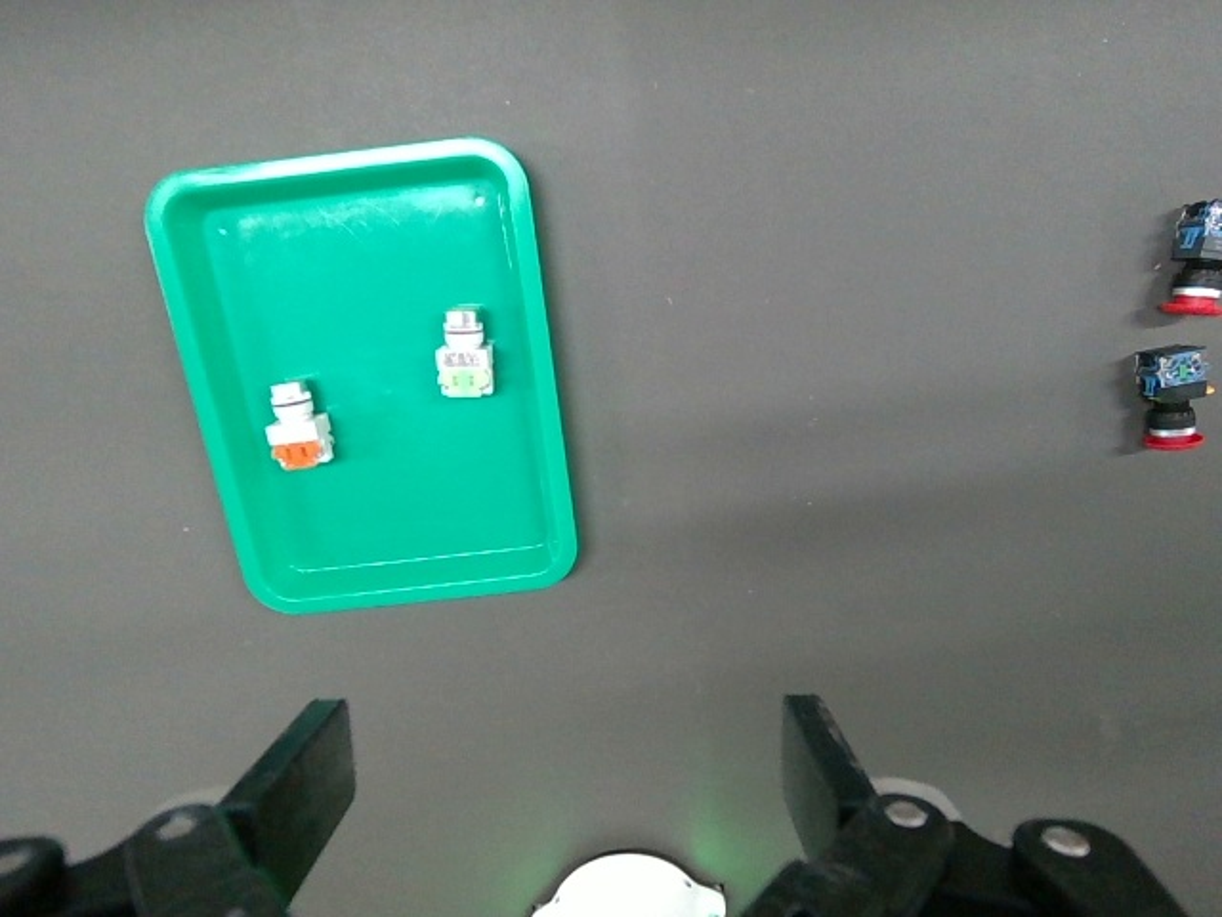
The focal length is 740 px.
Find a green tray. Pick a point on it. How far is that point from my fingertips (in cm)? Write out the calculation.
Where the fingertips would meet: at (570, 746), depth ≈ 16.4 cm
Green tray: at (316, 268), depth ≈ 53.4 cm
Ahead = object depth - fingertip depth = 53.4 - 16.4 = 37.0 cm
Right of the fingertips ≈ -20.8 cm
Down from the fingertips ≈ -20.6 cm
Total distance = √(ahead² + right² + down²) = √(37.0² + (-20.8)² + (-20.6)²) = 47.2 cm
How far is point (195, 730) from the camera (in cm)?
64.8
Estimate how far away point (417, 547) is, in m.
0.599
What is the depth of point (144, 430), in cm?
56.8
